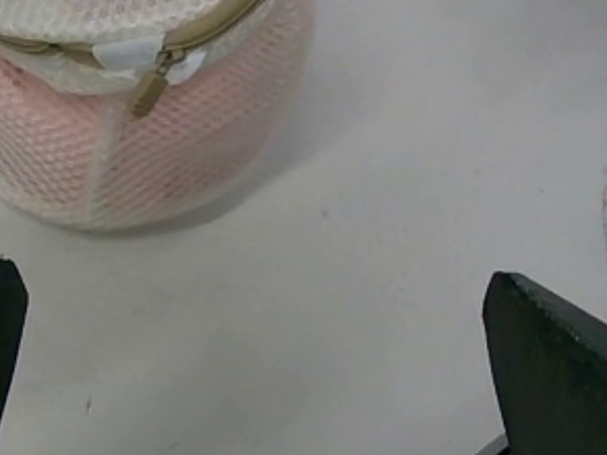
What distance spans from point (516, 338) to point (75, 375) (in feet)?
0.812

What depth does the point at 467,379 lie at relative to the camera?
1.333 ft

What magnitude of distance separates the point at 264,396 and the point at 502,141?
0.686 ft

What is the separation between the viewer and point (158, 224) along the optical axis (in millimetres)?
375

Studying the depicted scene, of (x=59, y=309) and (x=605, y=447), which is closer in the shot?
(x=605, y=447)

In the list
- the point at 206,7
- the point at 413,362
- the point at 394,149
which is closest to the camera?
the point at 206,7

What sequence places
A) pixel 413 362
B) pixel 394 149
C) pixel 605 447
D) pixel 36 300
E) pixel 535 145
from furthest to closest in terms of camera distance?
pixel 535 145
pixel 394 149
pixel 413 362
pixel 36 300
pixel 605 447

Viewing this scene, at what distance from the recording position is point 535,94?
49.2 cm

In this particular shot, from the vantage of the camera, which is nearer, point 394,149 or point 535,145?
point 394,149

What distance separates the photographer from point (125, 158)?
1.069 ft

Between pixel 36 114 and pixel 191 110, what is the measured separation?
0.061 meters

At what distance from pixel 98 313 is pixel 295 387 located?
9.5 cm

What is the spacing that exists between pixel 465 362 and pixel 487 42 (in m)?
0.202

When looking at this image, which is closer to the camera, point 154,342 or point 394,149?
point 154,342

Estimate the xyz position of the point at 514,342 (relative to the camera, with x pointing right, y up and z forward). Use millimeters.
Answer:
(35, -19, 134)

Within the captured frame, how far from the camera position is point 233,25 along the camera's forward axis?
265mm

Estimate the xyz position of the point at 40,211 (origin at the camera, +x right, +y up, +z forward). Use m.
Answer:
(-0.113, 0.007, 0.346)

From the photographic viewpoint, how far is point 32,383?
13.06 inches

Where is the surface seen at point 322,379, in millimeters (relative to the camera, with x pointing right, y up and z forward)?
(8, -70, 379)

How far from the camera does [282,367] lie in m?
0.374

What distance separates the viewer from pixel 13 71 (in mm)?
303

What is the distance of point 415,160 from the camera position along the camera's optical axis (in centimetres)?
44.2

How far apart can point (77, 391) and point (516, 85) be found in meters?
0.310
